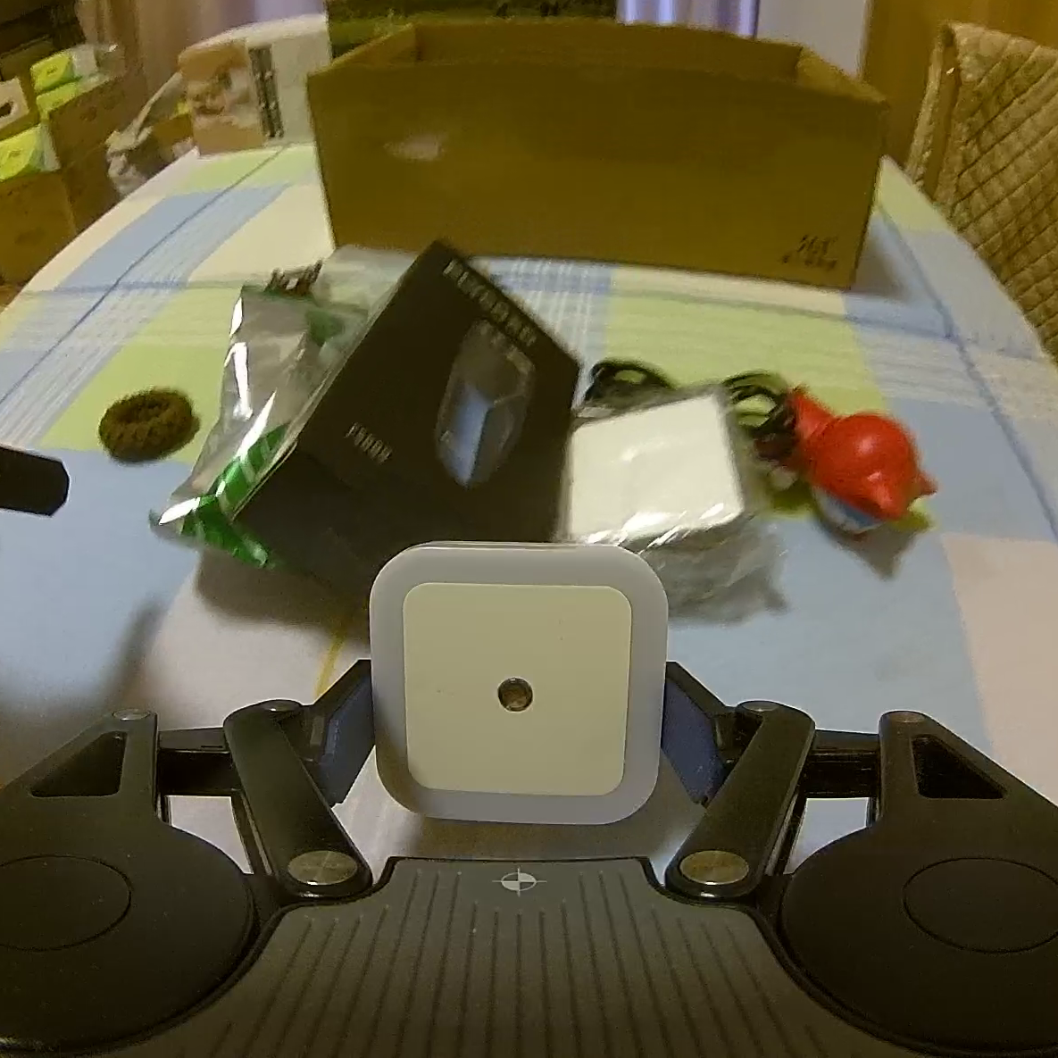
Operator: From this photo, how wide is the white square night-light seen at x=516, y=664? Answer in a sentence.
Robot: The width of the white square night-light seen at x=516, y=664 is 2.0 inches.
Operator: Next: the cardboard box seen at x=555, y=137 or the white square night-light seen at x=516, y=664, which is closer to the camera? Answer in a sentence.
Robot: The cardboard box seen at x=555, y=137 and the white square night-light seen at x=516, y=664 differ in depth, and the closer of them is the white square night-light.
